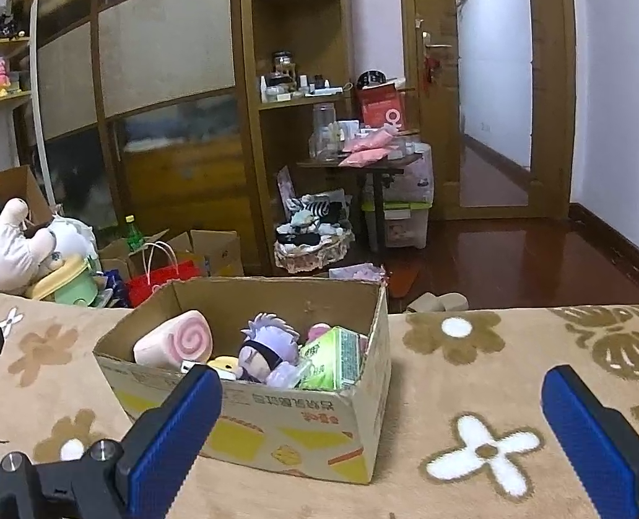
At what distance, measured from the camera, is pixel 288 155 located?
1553 millimetres

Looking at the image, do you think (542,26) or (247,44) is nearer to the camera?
(247,44)

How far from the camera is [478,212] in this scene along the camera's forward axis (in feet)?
6.315

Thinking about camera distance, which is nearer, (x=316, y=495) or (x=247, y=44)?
(x=316, y=495)

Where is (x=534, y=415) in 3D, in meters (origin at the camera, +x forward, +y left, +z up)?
(0.280, -0.186, -0.142)

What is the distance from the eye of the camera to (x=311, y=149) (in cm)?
136.2

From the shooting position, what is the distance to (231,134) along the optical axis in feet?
4.644

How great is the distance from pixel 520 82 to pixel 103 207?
86.53 inches

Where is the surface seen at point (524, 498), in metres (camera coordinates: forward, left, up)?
(0.213, -0.144, -0.181)

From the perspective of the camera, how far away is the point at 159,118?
56.74 inches

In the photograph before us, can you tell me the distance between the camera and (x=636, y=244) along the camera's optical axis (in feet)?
4.057

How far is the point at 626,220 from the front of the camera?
131.1cm

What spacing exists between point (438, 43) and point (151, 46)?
4.279ft

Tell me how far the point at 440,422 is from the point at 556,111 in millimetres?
1937

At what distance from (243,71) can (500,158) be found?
1373mm

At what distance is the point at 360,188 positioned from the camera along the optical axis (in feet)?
5.365

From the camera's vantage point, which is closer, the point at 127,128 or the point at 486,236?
the point at 127,128
